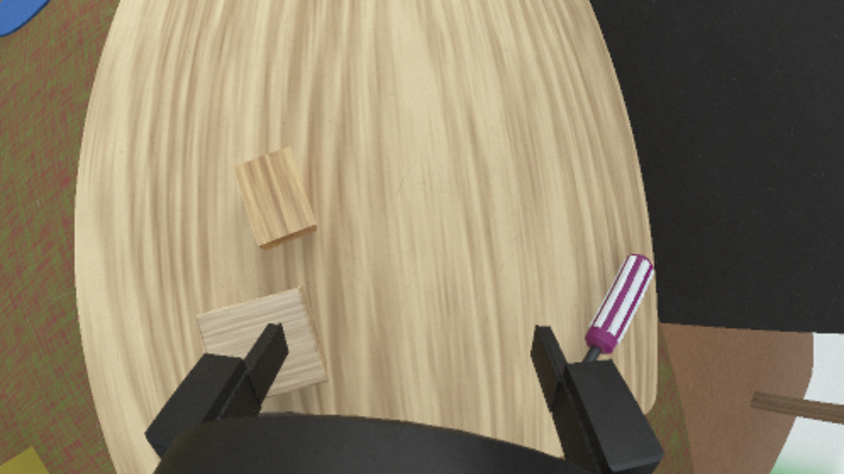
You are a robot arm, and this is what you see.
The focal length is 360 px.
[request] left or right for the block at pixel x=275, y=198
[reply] left
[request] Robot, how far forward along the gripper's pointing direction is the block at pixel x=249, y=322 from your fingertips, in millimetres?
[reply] 11 mm
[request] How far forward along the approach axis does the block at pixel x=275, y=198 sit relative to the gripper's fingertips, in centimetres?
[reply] 5.0 cm
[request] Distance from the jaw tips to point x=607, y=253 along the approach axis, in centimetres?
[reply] 11.8 cm
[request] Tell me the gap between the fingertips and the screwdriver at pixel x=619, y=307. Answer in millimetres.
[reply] 157 mm
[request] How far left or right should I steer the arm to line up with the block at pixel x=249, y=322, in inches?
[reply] left: 2.5 in
